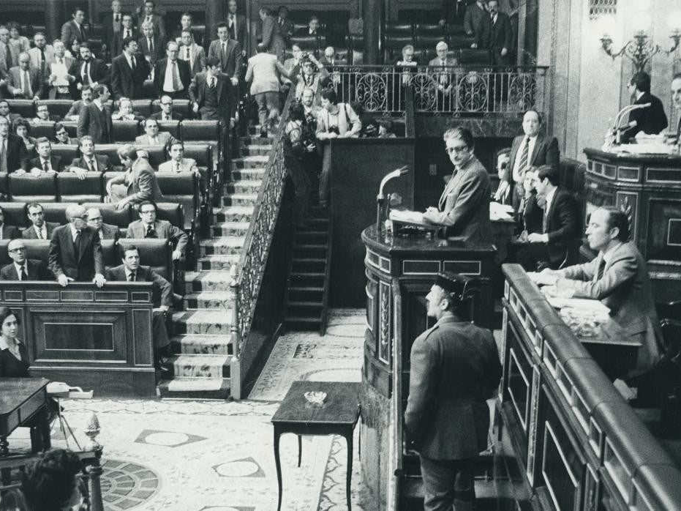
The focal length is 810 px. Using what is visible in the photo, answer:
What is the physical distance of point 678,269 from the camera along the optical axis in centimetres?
587

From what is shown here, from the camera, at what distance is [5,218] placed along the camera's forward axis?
815 centimetres

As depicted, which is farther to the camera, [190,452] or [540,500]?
[190,452]

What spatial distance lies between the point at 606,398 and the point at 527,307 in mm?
1179

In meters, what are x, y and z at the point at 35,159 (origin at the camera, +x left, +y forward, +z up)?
(3.55, 9.34, 1.12)

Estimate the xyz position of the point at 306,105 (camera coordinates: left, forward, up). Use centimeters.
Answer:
(45, 1064, 198)

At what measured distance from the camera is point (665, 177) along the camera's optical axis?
5792mm

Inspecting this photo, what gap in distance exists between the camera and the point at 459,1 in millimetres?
14494

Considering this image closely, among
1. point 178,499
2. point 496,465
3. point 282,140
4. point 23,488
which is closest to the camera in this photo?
point 23,488

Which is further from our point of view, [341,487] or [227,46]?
[227,46]

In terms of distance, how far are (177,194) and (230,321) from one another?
1.81 m

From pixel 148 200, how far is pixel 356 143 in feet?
9.71

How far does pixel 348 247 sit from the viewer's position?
10.1 meters

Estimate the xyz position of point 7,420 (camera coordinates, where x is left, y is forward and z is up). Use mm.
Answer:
(2019, 4871, -1000)

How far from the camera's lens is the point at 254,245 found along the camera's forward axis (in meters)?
7.93

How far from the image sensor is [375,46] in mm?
14099

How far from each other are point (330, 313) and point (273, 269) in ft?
4.20

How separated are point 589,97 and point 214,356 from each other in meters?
5.61

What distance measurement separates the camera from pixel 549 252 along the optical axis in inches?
236

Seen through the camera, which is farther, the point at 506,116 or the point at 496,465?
the point at 506,116

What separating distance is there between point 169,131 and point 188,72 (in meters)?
1.42

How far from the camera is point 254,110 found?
12.2m

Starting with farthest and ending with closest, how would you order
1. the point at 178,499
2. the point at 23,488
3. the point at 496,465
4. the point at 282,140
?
the point at 282,140 → the point at 178,499 → the point at 496,465 → the point at 23,488
